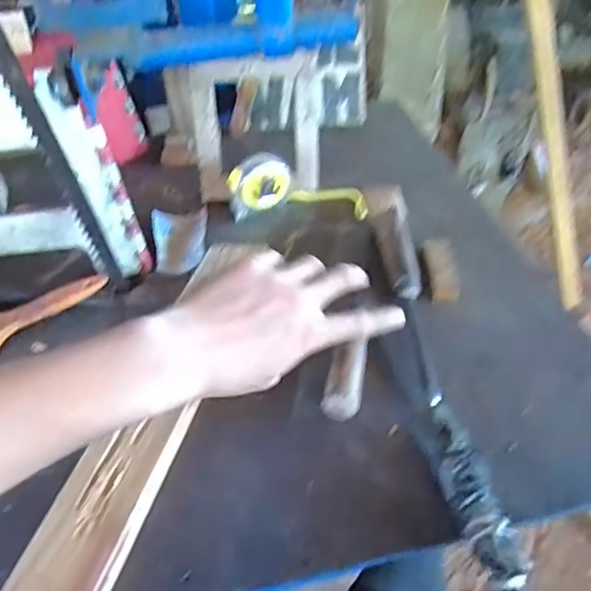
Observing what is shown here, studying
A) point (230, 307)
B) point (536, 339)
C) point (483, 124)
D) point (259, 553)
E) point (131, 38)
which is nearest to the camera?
point (230, 307)

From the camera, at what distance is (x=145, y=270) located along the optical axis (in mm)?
586

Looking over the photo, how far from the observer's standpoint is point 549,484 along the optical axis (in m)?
0.410

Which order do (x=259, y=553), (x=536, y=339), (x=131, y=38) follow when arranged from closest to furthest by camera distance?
(x=259, y=553), (x=131, y=38), (x=536, y=339)

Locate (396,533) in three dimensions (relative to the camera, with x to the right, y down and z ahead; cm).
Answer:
(7.2, 16.8, 39.3)

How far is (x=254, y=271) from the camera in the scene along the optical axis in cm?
37.4

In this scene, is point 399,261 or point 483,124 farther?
point 483,124

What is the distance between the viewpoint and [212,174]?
0.666m

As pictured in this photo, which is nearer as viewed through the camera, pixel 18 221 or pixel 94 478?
pixel 94 478

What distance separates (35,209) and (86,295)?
0.099m

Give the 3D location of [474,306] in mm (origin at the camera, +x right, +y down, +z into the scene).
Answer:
(173, 10, 536)

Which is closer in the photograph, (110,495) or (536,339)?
(110,495)

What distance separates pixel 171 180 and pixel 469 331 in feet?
1.392

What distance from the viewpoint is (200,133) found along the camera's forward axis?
0.638 metres

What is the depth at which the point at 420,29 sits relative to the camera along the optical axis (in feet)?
3.995

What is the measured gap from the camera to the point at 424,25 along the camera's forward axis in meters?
1.208

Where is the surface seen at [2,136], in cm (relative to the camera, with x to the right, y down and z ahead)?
(-26.9, -14.7, 51.0)

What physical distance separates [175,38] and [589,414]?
44.6cm

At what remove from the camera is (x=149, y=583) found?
1.225ft

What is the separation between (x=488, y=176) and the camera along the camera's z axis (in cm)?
156.3

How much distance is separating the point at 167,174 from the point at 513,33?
1.084m

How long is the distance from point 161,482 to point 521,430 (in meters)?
0.284

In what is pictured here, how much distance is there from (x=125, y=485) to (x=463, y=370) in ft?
0.952
